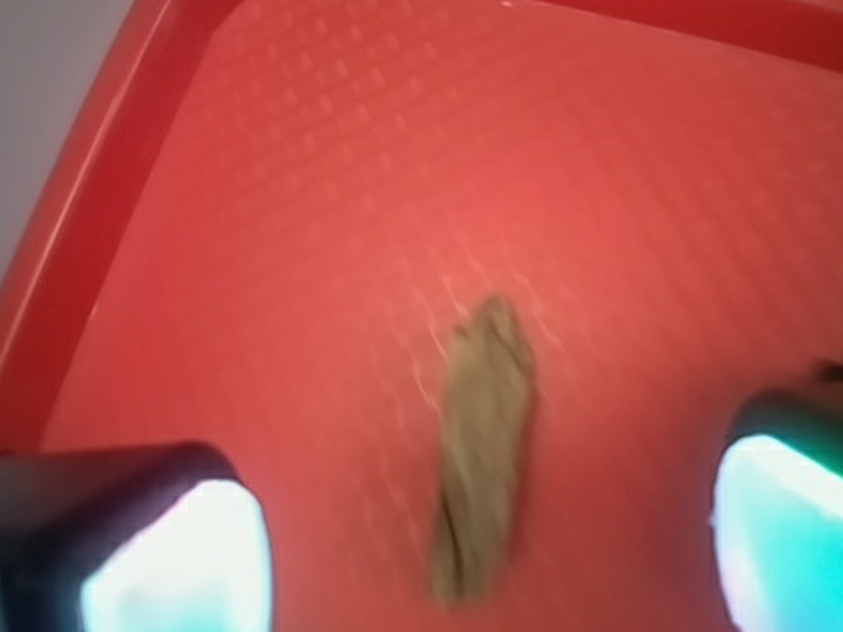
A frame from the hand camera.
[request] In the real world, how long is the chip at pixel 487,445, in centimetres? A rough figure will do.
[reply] 7
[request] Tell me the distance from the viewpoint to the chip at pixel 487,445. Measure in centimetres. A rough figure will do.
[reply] 14
